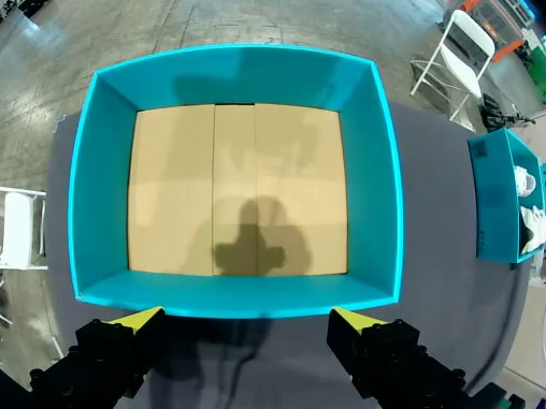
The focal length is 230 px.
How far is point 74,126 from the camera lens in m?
0.312

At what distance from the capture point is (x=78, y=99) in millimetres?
994

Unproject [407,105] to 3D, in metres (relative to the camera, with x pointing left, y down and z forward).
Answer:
(-0.301, -0.223, 0.405)

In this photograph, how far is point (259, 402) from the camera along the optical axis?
0.311 meters

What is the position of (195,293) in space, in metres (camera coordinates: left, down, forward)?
(0.088, 0.101, 0.234)

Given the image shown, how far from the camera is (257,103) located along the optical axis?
35.2 centimetres

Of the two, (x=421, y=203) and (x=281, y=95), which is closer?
(x=281, y=95)

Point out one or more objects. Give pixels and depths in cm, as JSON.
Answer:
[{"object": "empty shoebox", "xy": [229, 297], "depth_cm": 23.0}]

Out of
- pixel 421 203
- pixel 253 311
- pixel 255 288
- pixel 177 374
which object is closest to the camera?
pixel 253 311

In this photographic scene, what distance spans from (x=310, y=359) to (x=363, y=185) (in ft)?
0.998

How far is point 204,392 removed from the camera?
302mm

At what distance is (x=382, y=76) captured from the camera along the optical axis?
1287 mm

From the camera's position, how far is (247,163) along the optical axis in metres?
0.343

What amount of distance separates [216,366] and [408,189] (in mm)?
476

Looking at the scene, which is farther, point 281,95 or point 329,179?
point 329,179

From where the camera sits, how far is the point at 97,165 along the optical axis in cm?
23.1

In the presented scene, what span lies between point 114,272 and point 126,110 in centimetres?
26.0

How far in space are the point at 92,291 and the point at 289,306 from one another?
0.739ft
